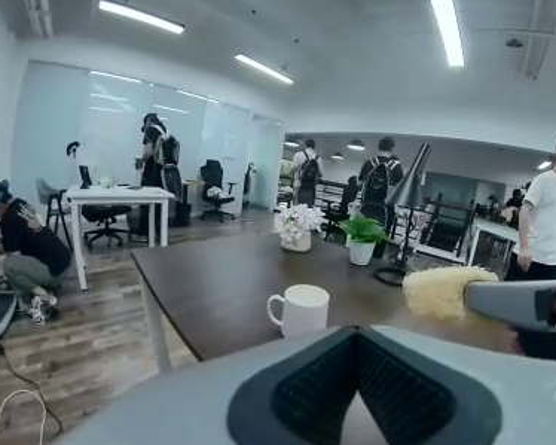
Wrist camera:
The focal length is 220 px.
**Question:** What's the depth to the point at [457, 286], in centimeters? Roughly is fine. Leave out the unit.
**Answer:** 15

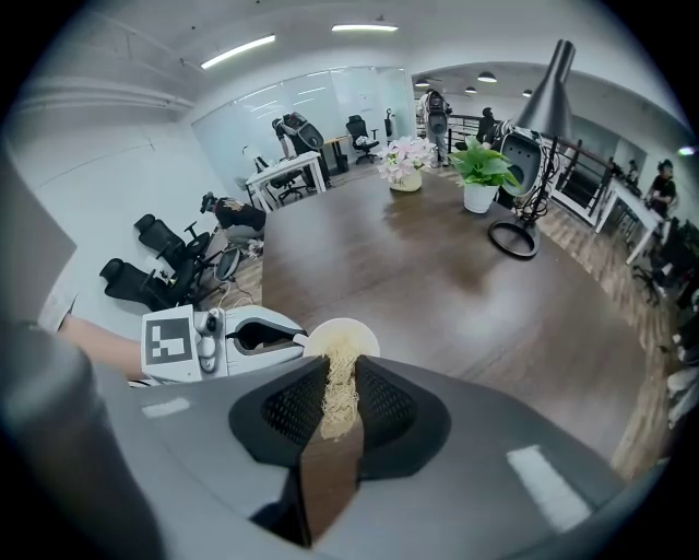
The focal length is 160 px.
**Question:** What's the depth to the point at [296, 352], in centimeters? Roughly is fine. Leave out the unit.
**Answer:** 19

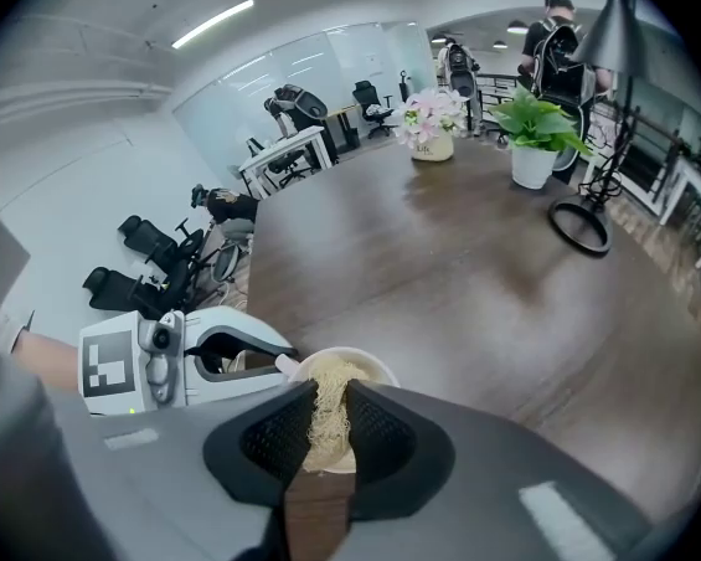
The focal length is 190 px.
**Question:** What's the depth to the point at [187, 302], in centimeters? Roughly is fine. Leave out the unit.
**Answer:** 162

